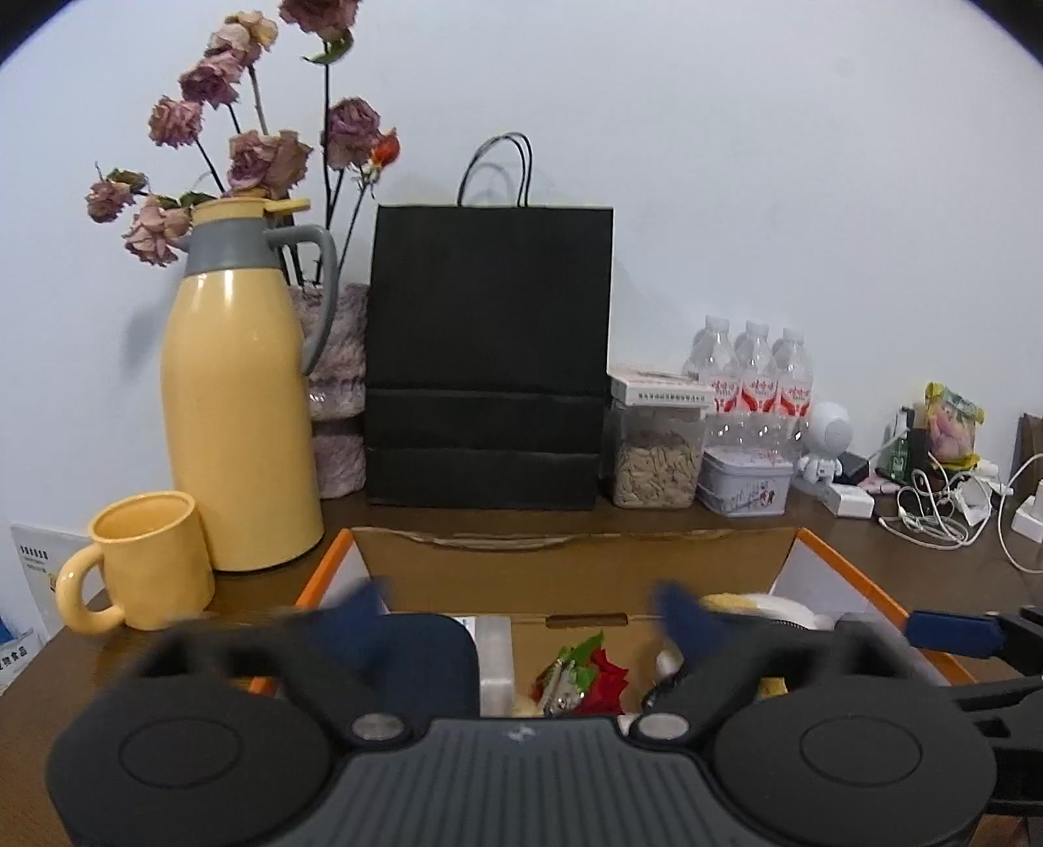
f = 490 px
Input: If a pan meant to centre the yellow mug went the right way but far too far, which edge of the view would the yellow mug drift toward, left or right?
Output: right
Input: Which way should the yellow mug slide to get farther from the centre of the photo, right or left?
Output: left
